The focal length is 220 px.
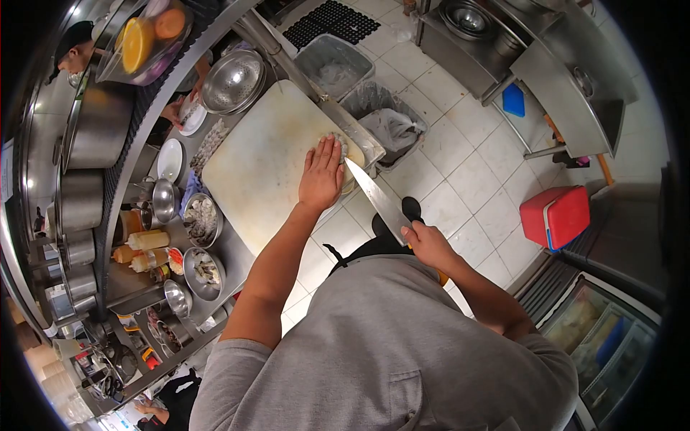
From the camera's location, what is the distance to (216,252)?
2.233ft

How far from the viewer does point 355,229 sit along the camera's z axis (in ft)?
4.492

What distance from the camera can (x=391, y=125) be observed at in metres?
0.913

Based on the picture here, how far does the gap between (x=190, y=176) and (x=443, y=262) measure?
0.805m

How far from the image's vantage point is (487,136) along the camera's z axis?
109.4 cm

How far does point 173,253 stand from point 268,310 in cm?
65.3

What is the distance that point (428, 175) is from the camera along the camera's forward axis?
1251 millimetres

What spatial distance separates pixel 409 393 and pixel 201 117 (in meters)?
0.888

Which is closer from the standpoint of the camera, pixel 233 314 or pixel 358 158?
pixel 233 314

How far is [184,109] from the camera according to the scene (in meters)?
0.642

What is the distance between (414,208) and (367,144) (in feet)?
2.824

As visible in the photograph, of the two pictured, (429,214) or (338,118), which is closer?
(338,118)

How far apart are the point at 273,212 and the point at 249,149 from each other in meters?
0.186

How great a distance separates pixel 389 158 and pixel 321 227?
622 mm

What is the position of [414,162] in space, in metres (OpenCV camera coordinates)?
(0.471, -0.335, 1.268)

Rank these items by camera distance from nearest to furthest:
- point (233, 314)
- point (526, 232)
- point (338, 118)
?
point (233, 314) → point (338, 118) → point (526, 232)

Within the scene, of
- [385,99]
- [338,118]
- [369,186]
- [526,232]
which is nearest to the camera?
[369,186]

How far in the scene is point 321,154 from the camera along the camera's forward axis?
47.6 centimetres

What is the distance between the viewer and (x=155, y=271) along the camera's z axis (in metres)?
0.648

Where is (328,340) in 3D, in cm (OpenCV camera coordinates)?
(-1.0, 15.5, 24.8)

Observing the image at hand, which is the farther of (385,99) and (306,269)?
(306,269)

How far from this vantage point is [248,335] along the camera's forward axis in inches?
9.97

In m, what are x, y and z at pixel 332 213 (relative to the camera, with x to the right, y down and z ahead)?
(-0.026, -0.024, 1.383)
